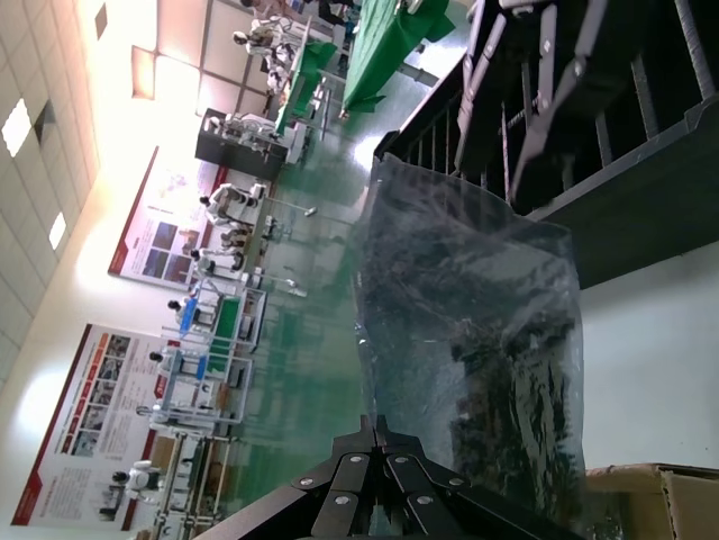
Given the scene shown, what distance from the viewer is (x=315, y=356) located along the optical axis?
409.1 centimetres

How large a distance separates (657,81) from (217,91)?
9466mm

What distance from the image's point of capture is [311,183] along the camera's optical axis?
6299 mm

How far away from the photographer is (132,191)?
8.073m

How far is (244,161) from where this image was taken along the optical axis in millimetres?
8284

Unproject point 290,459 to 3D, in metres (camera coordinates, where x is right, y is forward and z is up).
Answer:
(-0.596, 3.960, -1.724)

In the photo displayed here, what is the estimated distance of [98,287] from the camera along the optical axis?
24.179 ft

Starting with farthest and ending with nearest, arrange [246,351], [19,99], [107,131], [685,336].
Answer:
[107,131] > [246,351] > [19,99] > [685,336]

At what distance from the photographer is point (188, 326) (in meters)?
6.541

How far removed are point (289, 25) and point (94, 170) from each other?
4.501m

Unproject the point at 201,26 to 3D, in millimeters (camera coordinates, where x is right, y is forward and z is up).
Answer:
(-2723, 7679, 4241)

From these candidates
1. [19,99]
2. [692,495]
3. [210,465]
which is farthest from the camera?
[210,465]

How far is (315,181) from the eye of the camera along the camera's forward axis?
6.074 meters

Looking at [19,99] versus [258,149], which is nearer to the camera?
[19,99]

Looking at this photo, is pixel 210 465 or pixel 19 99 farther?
pixel 210 465

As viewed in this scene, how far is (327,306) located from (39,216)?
15.751ft

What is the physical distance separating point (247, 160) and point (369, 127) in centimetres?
446.0

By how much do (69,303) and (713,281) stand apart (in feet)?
27.503

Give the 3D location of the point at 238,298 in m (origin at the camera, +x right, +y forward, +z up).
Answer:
(-1.794, 6.720, -0.467)

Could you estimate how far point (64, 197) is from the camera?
6807 mm

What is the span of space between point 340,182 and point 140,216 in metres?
4.946

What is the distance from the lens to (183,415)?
20.392 feet
